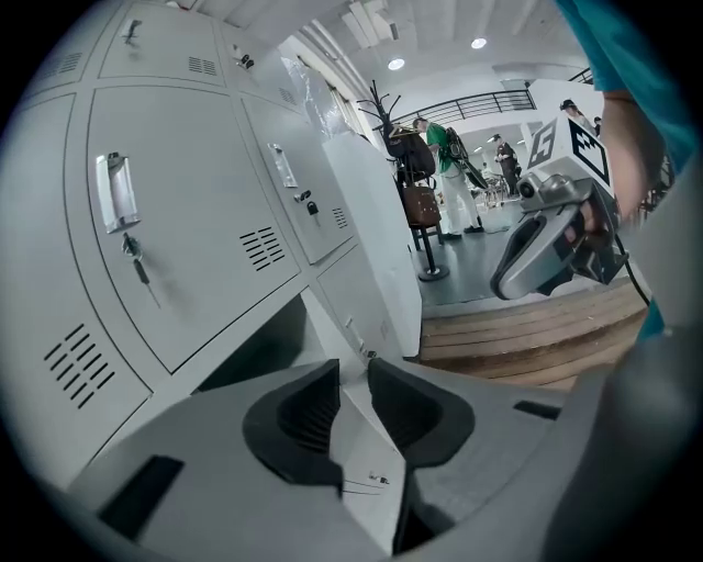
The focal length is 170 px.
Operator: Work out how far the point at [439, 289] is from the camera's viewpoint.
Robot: Around 48.4 inches
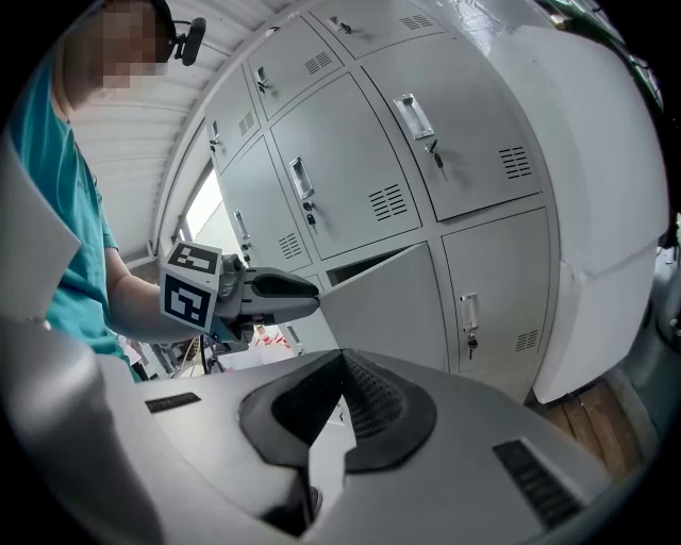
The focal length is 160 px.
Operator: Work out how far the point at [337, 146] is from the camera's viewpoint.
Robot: Around 12.3 inches
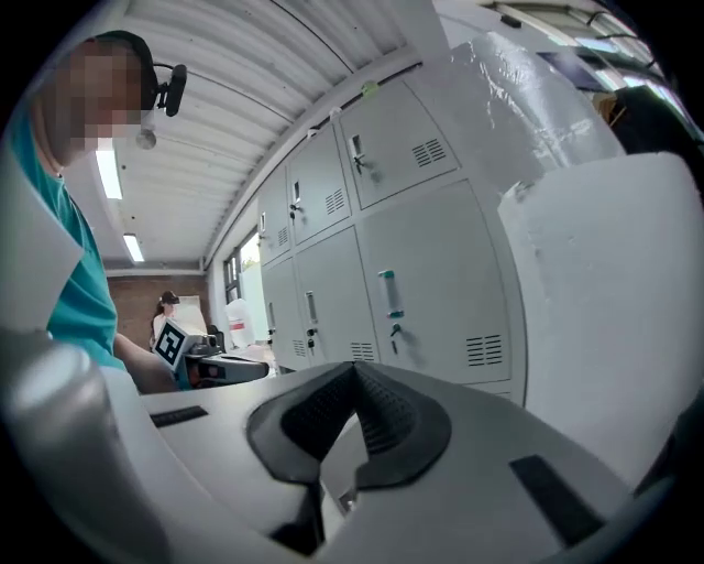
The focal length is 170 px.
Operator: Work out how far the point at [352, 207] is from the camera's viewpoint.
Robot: Around 17.4 inches
